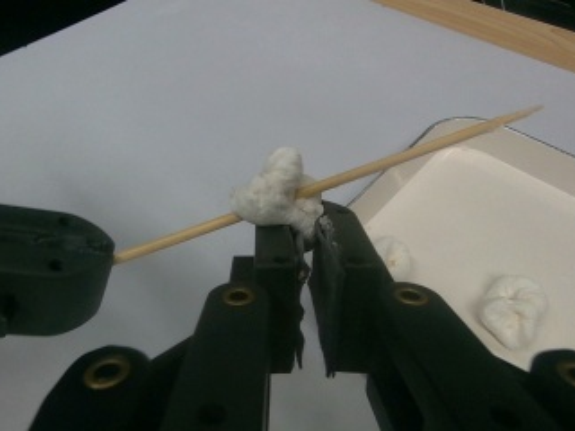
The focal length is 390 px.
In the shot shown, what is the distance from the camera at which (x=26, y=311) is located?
6.9 cm

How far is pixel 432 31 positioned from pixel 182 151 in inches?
9.03

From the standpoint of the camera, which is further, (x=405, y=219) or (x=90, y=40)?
(x=90, y=40)

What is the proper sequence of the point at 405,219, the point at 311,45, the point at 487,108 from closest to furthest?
the point at 405,219 → the point at 487,108 → the point at 311,45

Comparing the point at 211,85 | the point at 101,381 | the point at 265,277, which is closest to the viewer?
the point at 101,381

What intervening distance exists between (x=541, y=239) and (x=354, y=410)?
128mm

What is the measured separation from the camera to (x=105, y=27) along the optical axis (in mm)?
341

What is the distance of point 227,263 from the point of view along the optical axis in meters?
0.20

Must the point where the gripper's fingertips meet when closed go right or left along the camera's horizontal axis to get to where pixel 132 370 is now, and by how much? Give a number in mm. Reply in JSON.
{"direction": "left", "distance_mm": 25}

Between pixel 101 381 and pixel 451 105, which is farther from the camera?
pixel 451 105

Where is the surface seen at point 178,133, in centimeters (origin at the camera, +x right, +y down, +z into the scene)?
(-7.3, -5.4, 25.6)

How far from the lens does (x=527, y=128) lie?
254 mm

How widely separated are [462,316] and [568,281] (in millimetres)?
55

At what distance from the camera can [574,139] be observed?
0.813 feet

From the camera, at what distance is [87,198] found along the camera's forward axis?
0.22 metres

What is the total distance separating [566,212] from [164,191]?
0.22 meters

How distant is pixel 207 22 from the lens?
1.125 ft

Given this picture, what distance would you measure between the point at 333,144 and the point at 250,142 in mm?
52

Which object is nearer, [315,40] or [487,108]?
[487,108]

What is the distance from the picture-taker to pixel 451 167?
0.760ft

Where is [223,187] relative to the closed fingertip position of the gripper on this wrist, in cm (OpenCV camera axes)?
(-4.0, -2.3, 11.5)

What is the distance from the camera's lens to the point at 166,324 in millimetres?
178

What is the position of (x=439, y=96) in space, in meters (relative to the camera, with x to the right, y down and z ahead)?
(0.104, -0.082, 0.275)

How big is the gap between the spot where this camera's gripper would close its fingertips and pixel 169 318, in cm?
9.8

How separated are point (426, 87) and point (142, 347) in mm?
248

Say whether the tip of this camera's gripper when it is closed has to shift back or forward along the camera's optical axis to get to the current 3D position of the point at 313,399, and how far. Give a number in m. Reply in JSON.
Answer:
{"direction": "forward", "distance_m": 0.047}

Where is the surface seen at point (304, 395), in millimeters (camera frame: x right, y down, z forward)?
(7, 74, 161)
